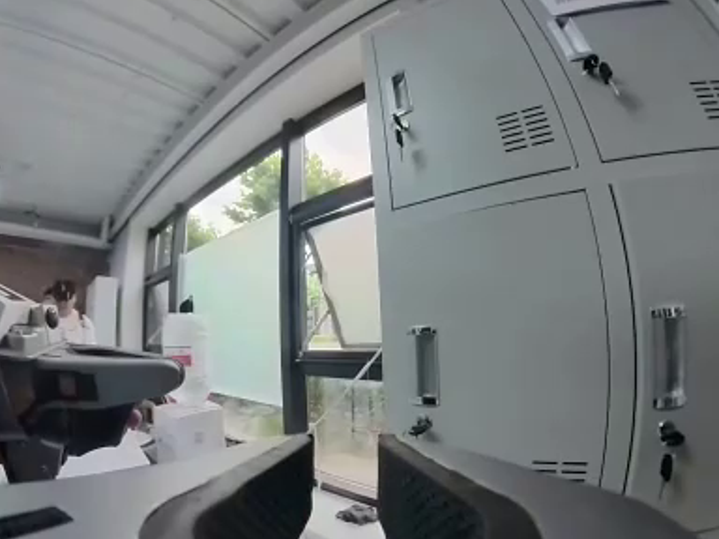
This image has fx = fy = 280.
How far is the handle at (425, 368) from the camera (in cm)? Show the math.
Real size ~ 10.9 cm
Endpoints: (423, 326), (427, 404)
Size in pixels = sqrt((427 - 423)**2 + (404 - 326)**2) = 78 px
Distance = focal length * real size / size in pixels = 280 * 10.9 / 78 = 39.1 cm
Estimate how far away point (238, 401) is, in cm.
197.5
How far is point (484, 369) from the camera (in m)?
0.324
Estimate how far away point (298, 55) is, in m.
1.289
